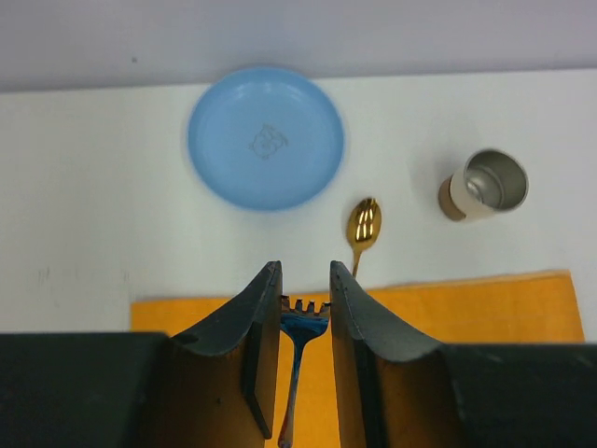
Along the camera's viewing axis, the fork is 155 millimetres out.
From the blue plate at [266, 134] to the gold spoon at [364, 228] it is 180 millimetres.
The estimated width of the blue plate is 200 millimetres.
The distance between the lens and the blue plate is 486 millimetres.
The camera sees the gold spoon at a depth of 446 millimetres.
